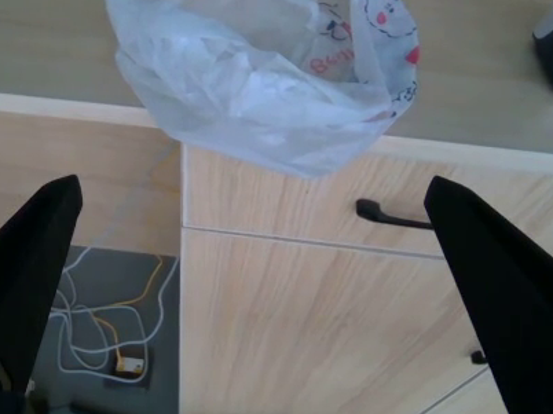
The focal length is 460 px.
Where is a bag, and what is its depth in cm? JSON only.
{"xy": [268, 52], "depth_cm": 28.1}
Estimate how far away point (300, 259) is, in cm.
48.3
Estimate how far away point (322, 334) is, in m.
0.61
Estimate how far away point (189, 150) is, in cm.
39.8
